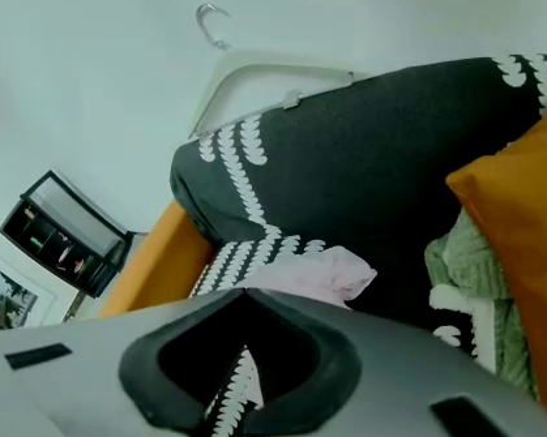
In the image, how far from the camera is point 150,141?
19.76 inches

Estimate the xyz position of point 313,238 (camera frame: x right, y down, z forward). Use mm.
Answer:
(97, 48, 479)

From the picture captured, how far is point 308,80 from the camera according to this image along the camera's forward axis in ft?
0.951

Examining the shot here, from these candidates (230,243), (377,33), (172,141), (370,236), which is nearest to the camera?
(377,33)

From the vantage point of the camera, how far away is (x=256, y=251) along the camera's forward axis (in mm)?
542

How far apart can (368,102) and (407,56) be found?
10.0cm

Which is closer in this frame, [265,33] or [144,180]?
[265,33]

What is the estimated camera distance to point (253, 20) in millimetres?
221

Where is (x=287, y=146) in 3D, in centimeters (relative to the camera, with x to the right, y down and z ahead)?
(2.9, -13.3, 35.1)

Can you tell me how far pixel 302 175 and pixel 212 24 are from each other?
332mm

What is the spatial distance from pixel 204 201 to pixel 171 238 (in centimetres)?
13.9

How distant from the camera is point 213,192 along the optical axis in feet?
1.633

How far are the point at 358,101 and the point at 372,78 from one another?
0.045m

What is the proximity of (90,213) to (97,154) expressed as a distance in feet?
2.481

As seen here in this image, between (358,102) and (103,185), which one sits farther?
(103,185)

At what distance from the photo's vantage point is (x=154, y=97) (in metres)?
0.383

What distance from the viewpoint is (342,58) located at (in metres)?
0.245

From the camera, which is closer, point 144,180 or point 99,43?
point 99,43

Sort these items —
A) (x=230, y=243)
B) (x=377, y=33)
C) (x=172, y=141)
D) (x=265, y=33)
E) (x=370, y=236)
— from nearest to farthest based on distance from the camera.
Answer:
1. (x=377, y=33)
2. (x=265, y=33)
3. (x=370, y=236)
4. (x=172, y=141)
5. (x=230, y=243)

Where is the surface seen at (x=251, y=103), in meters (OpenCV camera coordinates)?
(-0.042, -0.233, 0.355)

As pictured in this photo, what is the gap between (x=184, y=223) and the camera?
1.783 ft

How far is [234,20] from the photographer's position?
224 millimetres

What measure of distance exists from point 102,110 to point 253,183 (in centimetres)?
56.6
